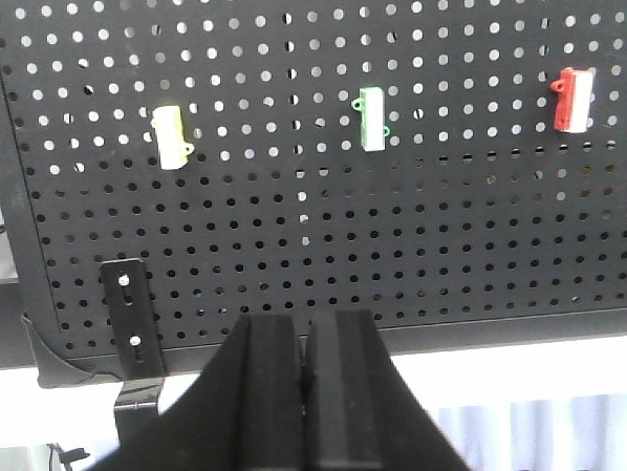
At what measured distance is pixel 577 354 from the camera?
38.6cm

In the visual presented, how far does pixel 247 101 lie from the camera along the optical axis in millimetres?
325

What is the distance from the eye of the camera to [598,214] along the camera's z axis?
0.361m

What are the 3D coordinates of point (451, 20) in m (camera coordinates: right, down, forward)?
(0.085, -0.132, 0.317)

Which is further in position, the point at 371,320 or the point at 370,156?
the point at 370,156

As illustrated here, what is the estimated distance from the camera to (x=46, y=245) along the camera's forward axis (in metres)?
0.351

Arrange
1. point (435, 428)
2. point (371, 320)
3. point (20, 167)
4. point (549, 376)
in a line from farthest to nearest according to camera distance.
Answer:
point (549, 376)
point (20, 167)
point (371, 320)
point (435, 428)

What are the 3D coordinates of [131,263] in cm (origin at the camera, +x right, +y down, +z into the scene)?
(-12.5, 1.9, 35.6)

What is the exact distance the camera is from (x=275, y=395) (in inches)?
3.37

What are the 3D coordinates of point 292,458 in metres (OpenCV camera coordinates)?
(-0.003, 0.031, 0.072)

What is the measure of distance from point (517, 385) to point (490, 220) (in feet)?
0.384

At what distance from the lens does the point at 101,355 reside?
37.8 cm

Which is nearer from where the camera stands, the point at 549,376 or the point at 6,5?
the point at 6,5

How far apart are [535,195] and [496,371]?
0.420 ft

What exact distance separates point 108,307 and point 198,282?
0.066 m

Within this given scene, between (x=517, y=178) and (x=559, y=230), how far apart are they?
49mm

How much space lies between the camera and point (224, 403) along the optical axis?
3.16 inches

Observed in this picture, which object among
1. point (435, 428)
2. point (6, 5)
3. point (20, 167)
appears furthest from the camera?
point (20, 167)

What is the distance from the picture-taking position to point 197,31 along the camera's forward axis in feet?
1.020

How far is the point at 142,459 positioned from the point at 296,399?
0.090ft

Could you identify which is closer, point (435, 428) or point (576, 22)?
point (435, 428)

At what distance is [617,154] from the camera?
34.9cm

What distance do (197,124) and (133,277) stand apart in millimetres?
116
